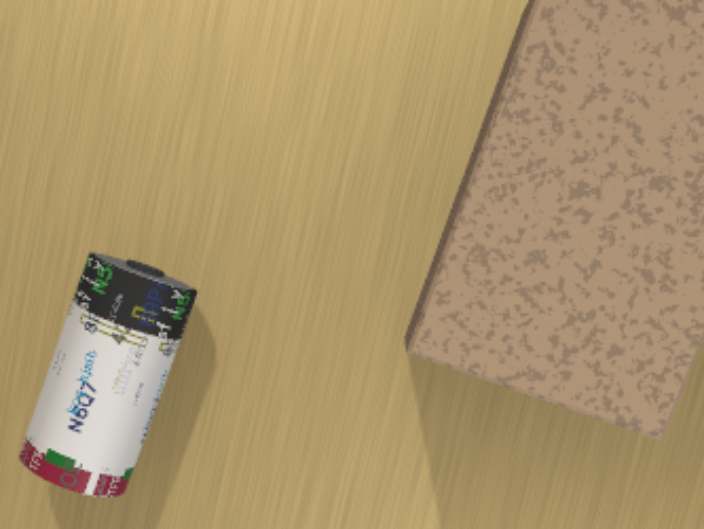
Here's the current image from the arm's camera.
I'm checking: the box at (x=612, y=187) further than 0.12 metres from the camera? Yep
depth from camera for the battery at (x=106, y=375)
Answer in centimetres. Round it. 20 centimetres
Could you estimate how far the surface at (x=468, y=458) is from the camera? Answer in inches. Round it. 9 inches
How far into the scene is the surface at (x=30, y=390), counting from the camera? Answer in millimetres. 231 millimetres
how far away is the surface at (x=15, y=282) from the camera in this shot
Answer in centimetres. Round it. 23 centimetres
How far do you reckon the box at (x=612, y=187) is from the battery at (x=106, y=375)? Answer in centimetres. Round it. 11 centimetres
